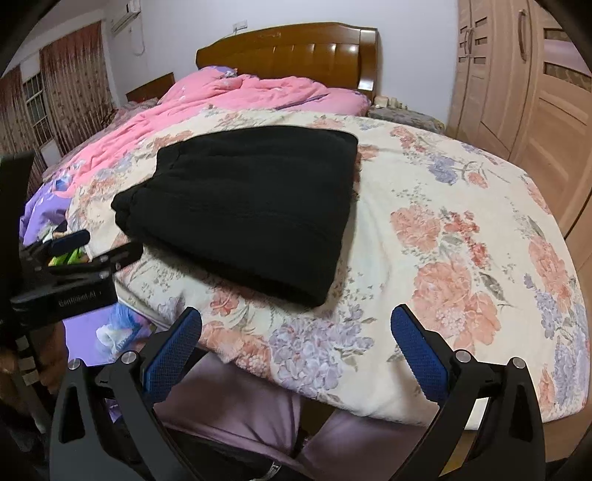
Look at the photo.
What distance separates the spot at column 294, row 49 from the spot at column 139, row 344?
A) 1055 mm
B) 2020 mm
B
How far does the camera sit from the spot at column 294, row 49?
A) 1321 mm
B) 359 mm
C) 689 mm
A
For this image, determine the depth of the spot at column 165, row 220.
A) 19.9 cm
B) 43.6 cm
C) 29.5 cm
A
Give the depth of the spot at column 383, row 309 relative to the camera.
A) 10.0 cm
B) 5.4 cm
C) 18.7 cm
C
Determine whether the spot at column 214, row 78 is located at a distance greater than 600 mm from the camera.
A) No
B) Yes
B
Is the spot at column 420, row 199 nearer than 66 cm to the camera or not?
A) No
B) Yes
B
